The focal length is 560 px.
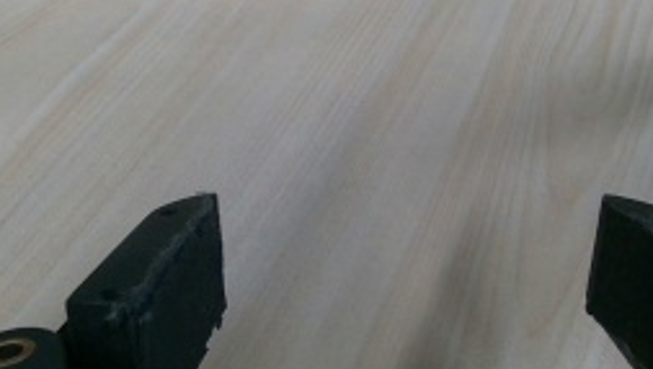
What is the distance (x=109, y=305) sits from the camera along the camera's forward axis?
6.7 cm

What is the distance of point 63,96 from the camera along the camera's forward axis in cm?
18.4

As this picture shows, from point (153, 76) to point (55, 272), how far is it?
0.073m

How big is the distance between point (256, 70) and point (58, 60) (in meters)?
0.066

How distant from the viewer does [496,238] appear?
0.519 ft

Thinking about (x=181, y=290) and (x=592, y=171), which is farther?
(x=592, y=171)

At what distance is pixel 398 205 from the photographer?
164 mm

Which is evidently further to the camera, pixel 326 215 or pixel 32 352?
pixel 326 215

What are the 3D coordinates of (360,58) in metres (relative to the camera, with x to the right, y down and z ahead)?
(0.012, -0.044, 0.198)

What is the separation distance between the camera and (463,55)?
20.0 centimetres

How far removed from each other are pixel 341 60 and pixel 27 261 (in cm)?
11.5

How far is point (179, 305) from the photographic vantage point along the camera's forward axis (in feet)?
0.262

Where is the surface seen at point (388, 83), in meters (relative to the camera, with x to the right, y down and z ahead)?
(0.021, -0.034, 0.192)

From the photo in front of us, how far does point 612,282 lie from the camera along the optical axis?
3.62 inches

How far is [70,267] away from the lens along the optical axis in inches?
5.93

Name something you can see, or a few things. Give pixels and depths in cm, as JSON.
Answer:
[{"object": "table", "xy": [329, 81], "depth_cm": 19.1}]

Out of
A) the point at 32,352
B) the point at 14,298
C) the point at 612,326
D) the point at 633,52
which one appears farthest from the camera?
the point at 633,52

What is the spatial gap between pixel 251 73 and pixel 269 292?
8.0cm
